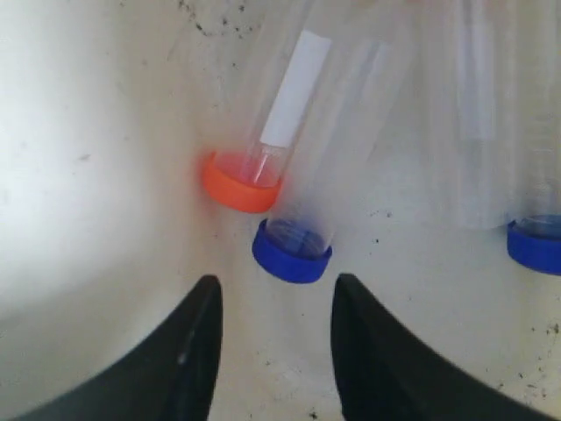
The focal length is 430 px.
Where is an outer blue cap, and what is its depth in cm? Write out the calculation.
Location: (535, 246)
Endpoints: (528, 267), (539, 235)
Size in the image = √((539 − 528)² + (267 − 235)²) = 34 px
True size ≈ 1.3 cm
Depth = focal length × true size ÷ size in the image = 430 × 1.3 ÷ 34 = 16.4 cm
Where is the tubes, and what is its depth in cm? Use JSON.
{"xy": [298, 115], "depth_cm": 18.9}
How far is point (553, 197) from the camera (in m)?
0.174
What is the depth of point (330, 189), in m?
0.198
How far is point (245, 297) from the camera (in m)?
0.233
